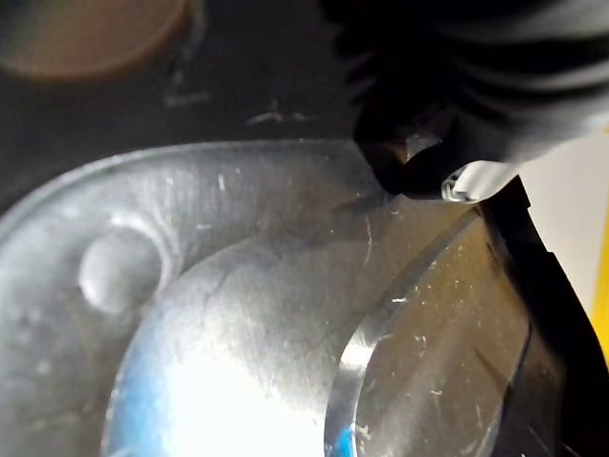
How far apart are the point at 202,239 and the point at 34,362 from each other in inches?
2.42

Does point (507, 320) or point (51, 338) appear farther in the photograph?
point (507, 320)

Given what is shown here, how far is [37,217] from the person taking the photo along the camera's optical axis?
90 mm

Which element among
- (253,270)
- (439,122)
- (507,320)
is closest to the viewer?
(439,122)

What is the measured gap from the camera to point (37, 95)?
0.077 meters

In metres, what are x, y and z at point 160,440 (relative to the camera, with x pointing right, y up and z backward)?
(-0.049, -0.072, -0.098)

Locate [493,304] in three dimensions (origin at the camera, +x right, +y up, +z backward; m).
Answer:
(0.108, -0.043, -0.160)

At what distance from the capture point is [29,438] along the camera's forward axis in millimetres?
84

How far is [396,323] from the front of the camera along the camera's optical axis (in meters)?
0.139

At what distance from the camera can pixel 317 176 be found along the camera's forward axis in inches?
5.45

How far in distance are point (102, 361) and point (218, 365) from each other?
0.029 meters

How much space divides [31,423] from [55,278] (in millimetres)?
43

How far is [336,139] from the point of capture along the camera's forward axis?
13.6 cm

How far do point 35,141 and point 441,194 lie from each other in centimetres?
12.0

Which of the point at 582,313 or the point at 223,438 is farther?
the point at 582,313

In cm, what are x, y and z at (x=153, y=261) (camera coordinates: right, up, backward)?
(-5.3, -1.1, -10.2)

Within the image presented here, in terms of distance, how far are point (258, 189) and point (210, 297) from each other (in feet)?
0.160

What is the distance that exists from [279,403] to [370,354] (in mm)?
41

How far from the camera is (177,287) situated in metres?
0.109

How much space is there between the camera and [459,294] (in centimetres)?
14.1

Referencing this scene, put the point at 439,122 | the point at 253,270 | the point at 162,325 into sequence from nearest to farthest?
the point at 439,122 → the point at 162,325 → the point at 253,270

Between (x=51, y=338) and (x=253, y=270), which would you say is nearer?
(x=51, y=338)

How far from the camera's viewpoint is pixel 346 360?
10.6 centimetres
